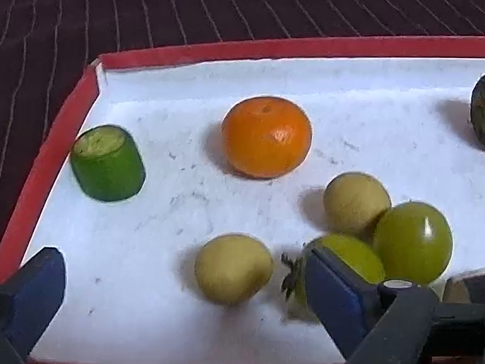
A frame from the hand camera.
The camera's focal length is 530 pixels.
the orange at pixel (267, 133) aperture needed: 4.3 cm.
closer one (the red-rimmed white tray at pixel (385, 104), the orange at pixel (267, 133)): The orange.
